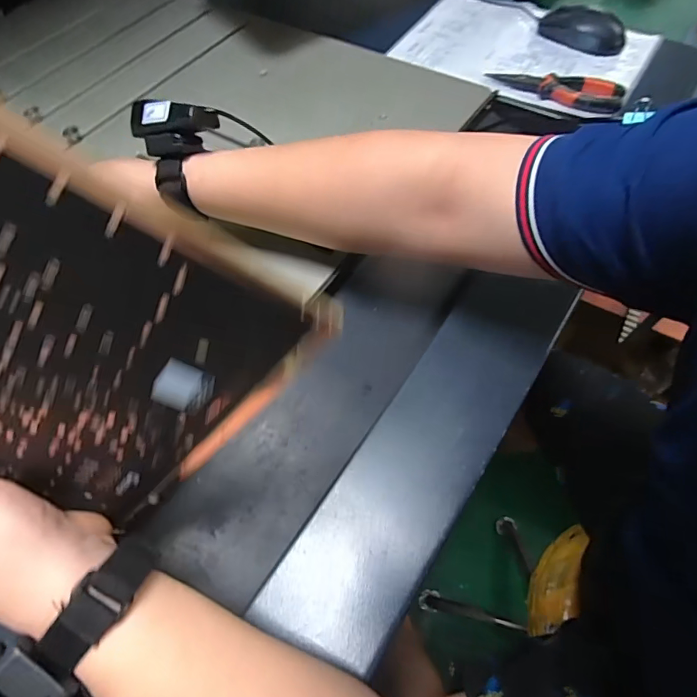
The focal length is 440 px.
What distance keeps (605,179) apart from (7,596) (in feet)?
1.17

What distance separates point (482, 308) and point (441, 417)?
10.2 cm

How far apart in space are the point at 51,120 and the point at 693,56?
81.4 centimetres

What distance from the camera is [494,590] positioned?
911 mm

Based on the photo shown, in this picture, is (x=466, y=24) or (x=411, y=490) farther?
(x=466, y=24)

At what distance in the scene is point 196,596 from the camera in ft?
0.76

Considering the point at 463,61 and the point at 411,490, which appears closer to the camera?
the point at 411,490

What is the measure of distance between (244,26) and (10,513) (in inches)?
28.16

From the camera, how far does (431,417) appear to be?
13.92 inches

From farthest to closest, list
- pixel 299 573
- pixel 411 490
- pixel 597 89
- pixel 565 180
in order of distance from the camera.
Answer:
1. pixel 597 89
2. pixel 411 490
3. pixel 299 573
4. pixel 565 180

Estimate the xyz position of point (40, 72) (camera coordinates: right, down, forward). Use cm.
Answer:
(-43.0, -38.5, 60.7)

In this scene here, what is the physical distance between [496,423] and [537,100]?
16.55 inches

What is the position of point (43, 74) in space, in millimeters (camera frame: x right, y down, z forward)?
(-424, -380, 604)

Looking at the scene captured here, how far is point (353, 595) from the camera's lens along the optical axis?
28.2 cm

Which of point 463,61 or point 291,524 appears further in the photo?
point 463,61

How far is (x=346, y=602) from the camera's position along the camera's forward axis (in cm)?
27.9

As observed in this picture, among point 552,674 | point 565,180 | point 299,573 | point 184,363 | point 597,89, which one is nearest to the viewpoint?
point 184,363

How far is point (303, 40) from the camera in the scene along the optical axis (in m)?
0.62

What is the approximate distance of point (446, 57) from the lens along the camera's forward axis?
1.936 ft

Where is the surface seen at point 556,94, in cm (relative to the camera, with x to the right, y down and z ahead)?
(24.5, -29.8, 53.6)

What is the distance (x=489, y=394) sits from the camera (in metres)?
0.36

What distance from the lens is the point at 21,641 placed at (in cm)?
18.1

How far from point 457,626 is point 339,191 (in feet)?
3.14
